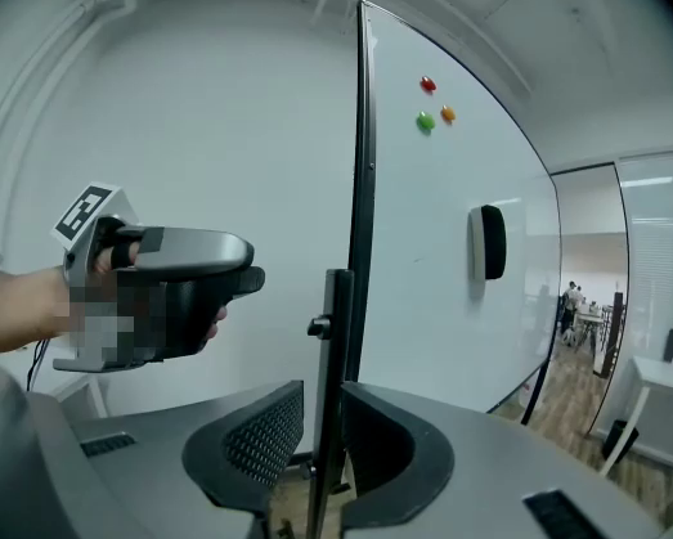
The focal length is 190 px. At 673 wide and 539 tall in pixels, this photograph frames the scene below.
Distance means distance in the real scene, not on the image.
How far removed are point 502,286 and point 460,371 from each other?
0.197m

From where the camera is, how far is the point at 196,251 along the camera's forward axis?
0.102 metres

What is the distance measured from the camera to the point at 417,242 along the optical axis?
22.9 centimetres

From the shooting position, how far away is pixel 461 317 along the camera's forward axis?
273 mm

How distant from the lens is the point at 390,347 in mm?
217

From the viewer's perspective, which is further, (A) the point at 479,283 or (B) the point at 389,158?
(A) the point at 479,283

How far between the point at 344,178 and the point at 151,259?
0.177m

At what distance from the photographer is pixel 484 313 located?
30.5 centimetres

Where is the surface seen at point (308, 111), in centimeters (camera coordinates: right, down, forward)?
(-2.8, -16.6, 17.4)

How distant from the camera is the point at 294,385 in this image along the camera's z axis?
3.62 inches

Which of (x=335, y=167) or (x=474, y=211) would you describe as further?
(x=474, y=211)

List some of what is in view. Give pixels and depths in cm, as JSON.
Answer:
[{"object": "black eraser", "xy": [492, 241], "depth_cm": 25.8}]

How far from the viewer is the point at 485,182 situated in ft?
0.993

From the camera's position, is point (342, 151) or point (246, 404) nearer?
point (246, 404)

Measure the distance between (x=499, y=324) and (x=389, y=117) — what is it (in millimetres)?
436

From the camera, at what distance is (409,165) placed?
22.4cm

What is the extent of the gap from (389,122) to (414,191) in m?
0.093

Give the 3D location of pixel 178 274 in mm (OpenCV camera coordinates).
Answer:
(-98, 2, 101)
